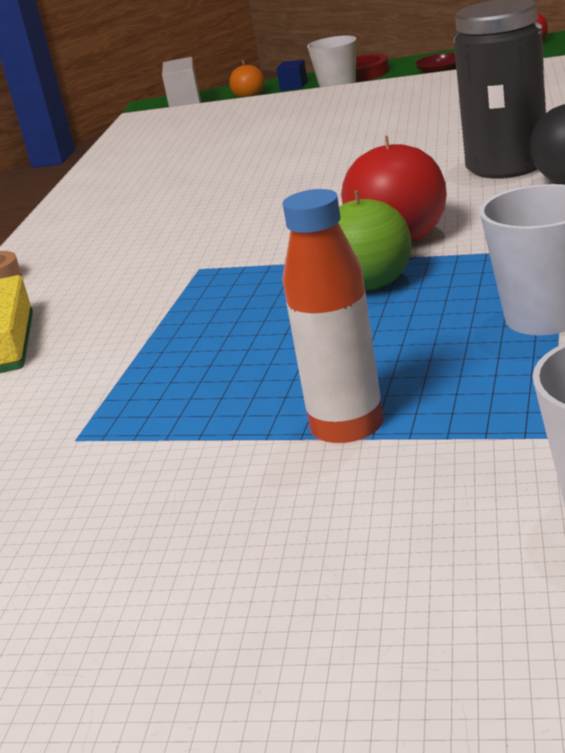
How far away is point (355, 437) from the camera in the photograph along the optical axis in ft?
2.081

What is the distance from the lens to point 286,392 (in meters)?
0.699

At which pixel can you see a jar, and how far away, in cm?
(499, 85), 92.4 cm

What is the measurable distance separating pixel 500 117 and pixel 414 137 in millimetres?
186

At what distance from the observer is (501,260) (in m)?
0.691

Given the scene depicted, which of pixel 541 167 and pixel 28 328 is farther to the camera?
pixel 541 167

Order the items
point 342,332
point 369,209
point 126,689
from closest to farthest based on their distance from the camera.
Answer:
point 126,689 < point 342,332 < point 369,209

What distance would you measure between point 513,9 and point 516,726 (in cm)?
66.0

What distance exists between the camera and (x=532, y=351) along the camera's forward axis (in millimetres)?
692

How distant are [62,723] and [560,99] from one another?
0.889 meters

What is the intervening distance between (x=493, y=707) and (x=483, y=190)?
1.958ft

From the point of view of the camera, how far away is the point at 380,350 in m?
0.727

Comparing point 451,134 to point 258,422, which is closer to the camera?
point 258,422

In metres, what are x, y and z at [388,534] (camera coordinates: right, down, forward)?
(0.054, 0.080, 0.556)

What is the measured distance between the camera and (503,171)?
0.961 metres

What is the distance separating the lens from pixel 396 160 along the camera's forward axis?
83.6 cm

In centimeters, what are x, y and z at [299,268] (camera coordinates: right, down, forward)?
(0.9, -5.9, 59.0)

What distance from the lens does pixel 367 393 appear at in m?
0.626
